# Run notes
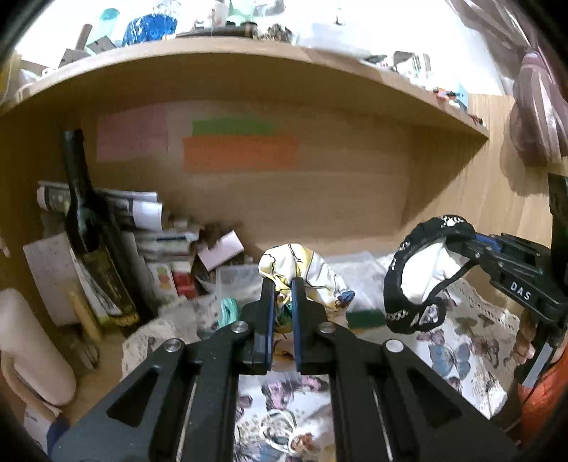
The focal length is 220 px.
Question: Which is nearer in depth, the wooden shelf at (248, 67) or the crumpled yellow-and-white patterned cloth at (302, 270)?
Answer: The crumpled yellow-and-white patterned cloth is closer to the camera.

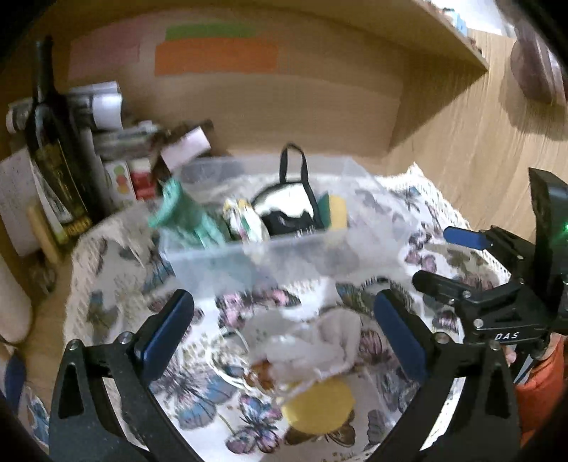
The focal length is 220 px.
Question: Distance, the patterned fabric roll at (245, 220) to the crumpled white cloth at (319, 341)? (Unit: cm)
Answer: Just about 11.8 centimetres.

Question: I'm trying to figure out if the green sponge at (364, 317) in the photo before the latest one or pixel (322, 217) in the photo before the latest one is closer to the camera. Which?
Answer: It's the green sponge at (364, 317) in the photo before the latest one.

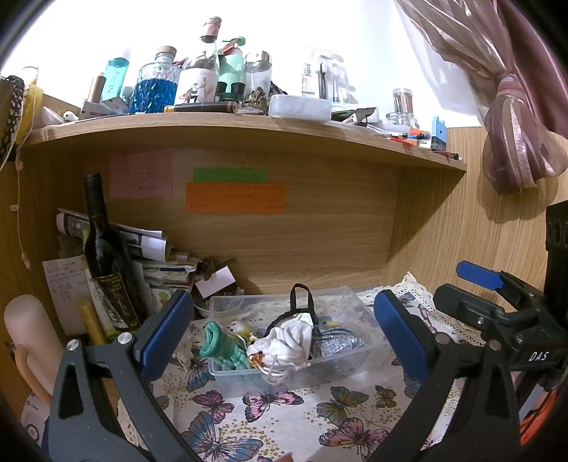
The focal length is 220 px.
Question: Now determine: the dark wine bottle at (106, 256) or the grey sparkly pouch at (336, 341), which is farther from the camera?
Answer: I'd go with the grey sparkly pouch.

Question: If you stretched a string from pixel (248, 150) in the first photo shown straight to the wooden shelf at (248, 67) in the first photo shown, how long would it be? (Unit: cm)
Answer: ~20.2 centimetres

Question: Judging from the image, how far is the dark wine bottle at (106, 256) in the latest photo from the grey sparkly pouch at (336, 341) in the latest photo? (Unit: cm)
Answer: ~33.6 centimetres

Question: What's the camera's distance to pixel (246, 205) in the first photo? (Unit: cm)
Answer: I'd estimate 40.2 centimetres.

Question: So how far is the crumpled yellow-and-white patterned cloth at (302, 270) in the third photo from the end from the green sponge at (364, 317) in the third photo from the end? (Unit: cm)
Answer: 21.0 centimetres or so.

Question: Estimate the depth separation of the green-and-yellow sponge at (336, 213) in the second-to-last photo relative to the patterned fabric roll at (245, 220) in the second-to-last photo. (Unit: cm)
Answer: About 7.0 centimetres.

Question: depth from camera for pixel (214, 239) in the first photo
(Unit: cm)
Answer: Pixel (214, 239) in the first photo sits about 33.0 centimetres away.

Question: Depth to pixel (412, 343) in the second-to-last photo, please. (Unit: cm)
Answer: The camera is 6.4 centimetres from pixel (412, 343) in the second-to-last photo.

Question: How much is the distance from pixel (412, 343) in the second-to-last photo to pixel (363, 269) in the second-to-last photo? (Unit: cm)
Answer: About 18.9 centimetres, straight-line.

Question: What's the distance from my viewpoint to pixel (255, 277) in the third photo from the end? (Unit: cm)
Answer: Roughly 33.1 centimetres.

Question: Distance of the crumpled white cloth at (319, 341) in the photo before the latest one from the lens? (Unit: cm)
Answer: 12.7 centimetres.

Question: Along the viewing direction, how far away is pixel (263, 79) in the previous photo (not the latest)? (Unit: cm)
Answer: 31.1 centimetres, roughly.

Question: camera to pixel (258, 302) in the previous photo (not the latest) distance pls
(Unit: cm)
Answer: I'd say 19.8 centimetres.

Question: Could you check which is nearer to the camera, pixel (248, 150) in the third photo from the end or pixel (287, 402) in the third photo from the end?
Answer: That would be pixel (287, 402) in the third photo from the end.

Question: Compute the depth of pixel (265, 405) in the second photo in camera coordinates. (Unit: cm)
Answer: Roughly 12.4 centimetres from the viewpoint.

